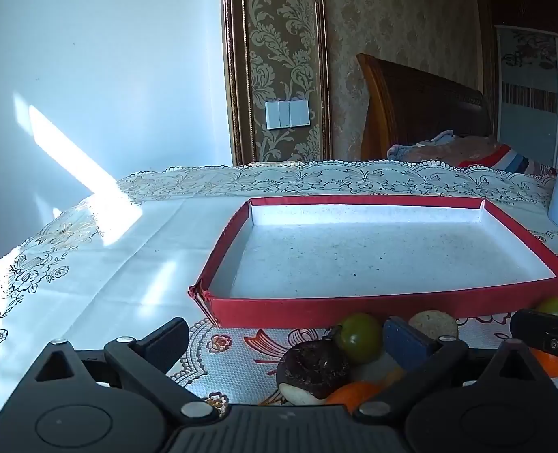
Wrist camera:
What depth does the camera see the dark fruit at (centimeters)? Format: JSON
Answer:
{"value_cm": 15.1}
Where in the image can you see the table? Format: JSON
Answer:
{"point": [127, 269]}
Looking at this photo, is the spot at pixel (x=461, y=264) or the spot at pixel (x=215, y=28) farther from where the picture was taken? Format: JSON
Answer:
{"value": "spot at pixel (x=215, y=28)"}
Is the green fruit at pixel (x=359, y=336) further away from the camera than the spot at pixel (x=373, y=205)? Format: JSON
Answer:
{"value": false}
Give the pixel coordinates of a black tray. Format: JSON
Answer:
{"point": null}
Locate a red tray and estimate the distance from the camera (centimeters). Format: JSON
Answer:
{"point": [371, 304], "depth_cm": 18.6}
